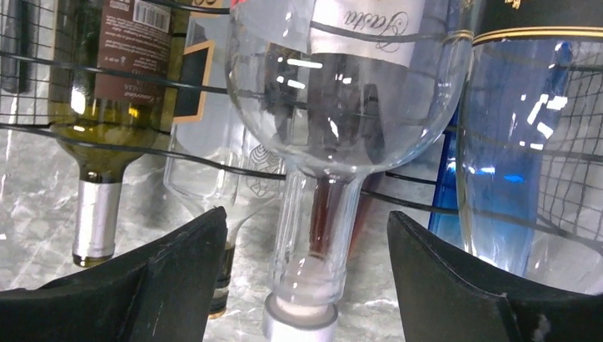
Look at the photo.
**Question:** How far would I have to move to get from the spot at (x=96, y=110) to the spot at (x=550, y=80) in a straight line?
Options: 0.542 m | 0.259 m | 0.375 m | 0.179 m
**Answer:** 0.259 m

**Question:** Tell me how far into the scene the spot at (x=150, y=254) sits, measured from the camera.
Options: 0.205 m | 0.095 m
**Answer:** 0.095 m

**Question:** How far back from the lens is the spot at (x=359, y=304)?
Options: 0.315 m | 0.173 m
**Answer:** 0.315 m

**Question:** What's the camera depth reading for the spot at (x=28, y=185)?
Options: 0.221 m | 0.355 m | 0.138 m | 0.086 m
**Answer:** 0.355 m

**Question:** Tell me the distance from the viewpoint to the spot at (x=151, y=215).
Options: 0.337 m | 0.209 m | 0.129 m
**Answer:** 0.337 m

